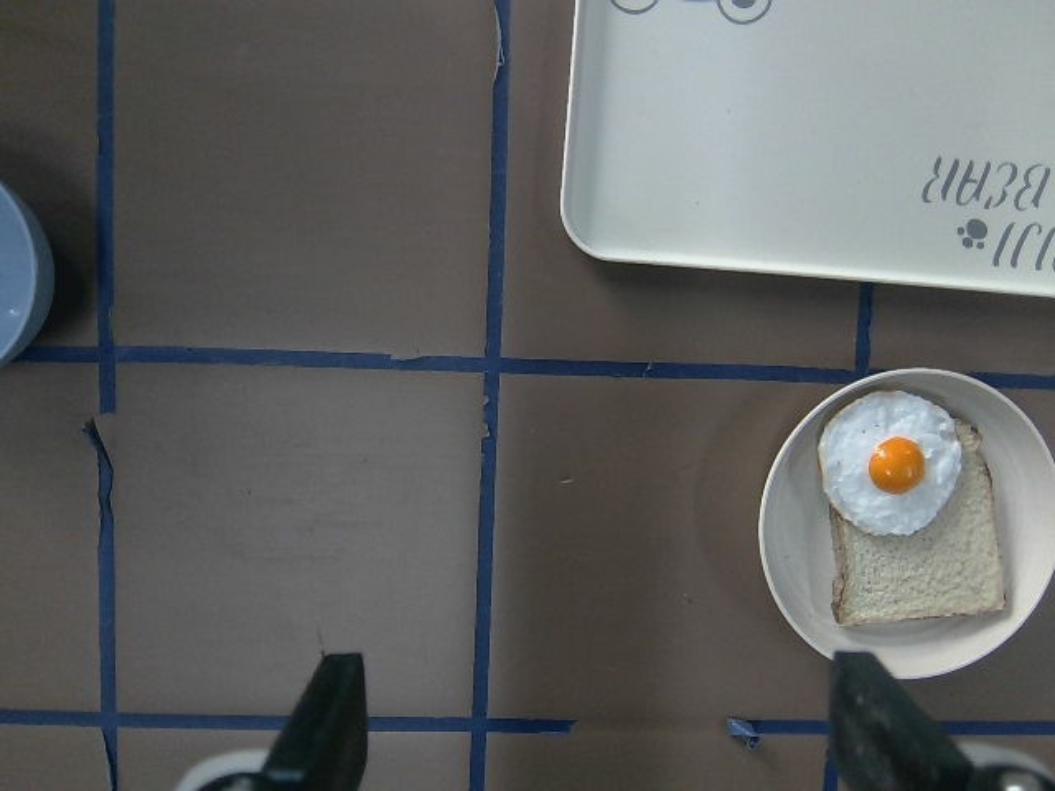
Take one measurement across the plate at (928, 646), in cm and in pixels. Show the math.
Physical size ~ 20.0 cm
Opposite edges: (906, 369), (906, 678)
Size in the image = 678 - 369 = 309 px
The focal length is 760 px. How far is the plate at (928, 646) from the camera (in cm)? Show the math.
Depth = focal length * physical size / size in the image = 760 * 20.0 / 309 = 49.2 cm
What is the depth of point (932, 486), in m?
0.481
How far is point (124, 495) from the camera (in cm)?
48.7
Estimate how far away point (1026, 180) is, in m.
0.494
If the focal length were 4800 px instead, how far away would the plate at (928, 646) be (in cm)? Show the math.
Depth = focal length * physical size / size in the image = 4800 * 20.0 / 309 = 310.7 cm
